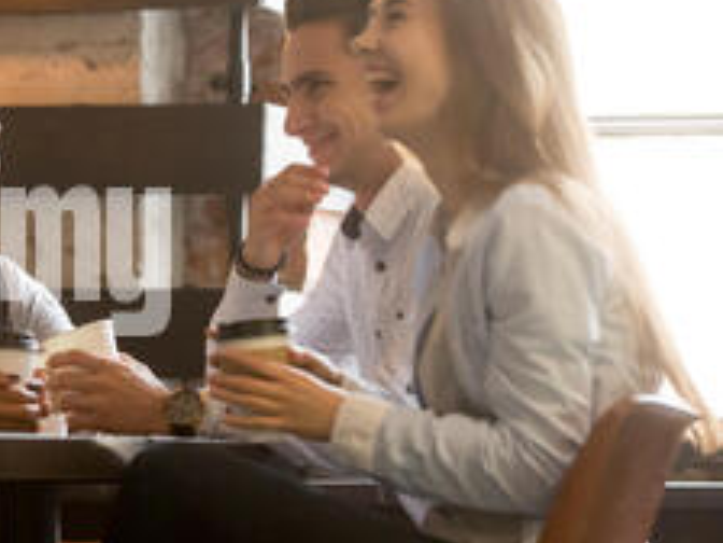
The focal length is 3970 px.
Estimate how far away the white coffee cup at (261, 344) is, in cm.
451.6
